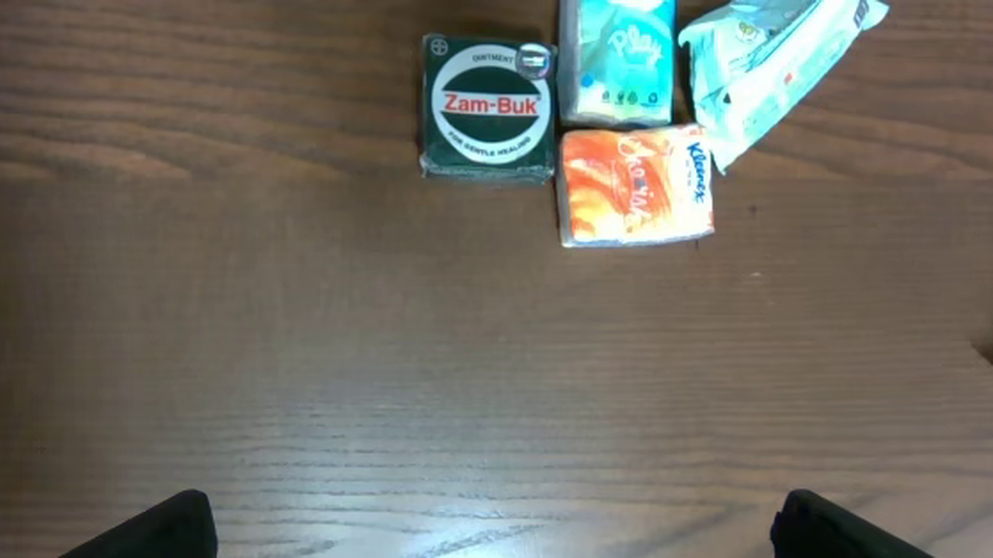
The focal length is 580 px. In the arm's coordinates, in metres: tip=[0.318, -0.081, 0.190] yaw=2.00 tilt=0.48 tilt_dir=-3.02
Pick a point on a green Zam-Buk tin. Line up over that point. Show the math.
Green Zam-Buk tin: pixel (489, 82)
Spot straight below the gripper: (428, 386)
Offset right in the picture ≈ 0.026 m
Offset up in the picture ≈ 0.145 m
Picture right, in the arm's axes = (cos(yaw), sin(yaw)) = (cos(2.00), sin(2.00)) = (-0.416, 0.909)
Picture up, in the arm's axes = (-sin(yaw), cos(yaw)) = (-0.909, -0.416)
Move = offset right * picture right + offset up * picture up = 0.026 * (-0.416, 0.909) + 0.145 * (-0.909, -0.416) = (-0.143, -0.037) m
Target = tip + move = (0.318, -0.081) + (-0.143, -0.037) = (0.175, -0.118) m
Distance to move = sqrt((-0.143)^2 + (-0.037)^2) = 0.148 m
Lined up already (within 0.02 m)? 0.148 >= 0.02, so no
